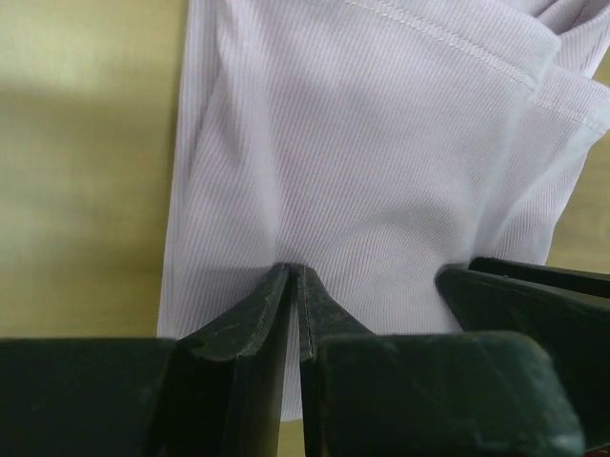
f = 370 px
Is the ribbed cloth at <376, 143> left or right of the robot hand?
right
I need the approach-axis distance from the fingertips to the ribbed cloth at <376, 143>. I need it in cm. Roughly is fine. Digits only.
4
